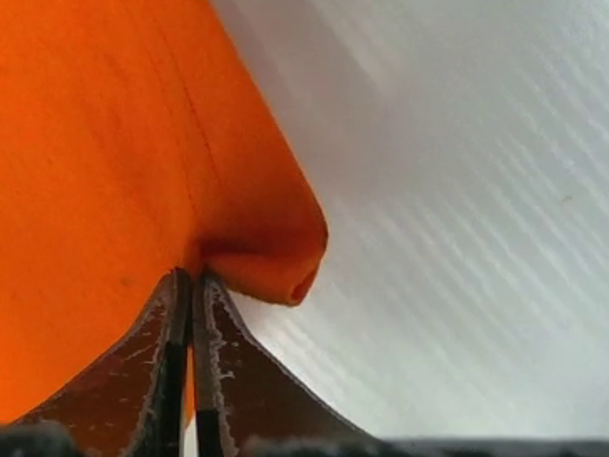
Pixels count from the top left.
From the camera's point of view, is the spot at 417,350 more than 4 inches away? yep
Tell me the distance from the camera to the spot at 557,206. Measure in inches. roughly 6.2 inches
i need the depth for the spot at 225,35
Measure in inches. roughly 6.1 inches
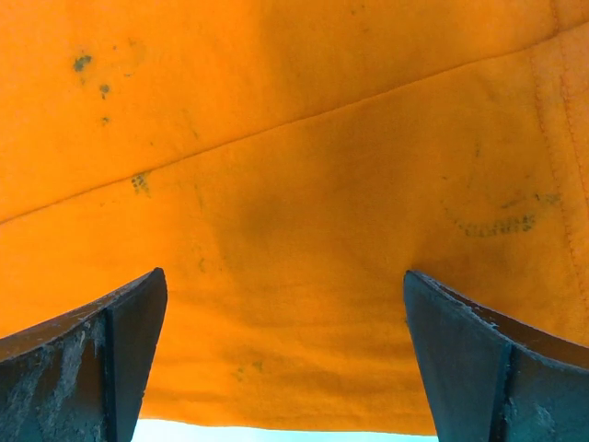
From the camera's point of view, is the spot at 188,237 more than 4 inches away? yep
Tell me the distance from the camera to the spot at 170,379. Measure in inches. roughly 8.4 inches
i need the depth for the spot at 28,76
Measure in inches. roughly 8.1 inches
